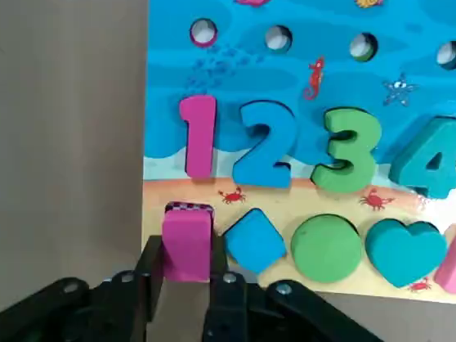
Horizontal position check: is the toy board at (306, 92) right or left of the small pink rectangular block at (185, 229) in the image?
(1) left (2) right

2

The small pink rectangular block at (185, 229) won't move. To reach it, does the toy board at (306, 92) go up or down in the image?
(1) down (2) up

1

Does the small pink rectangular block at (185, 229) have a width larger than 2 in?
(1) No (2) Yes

1

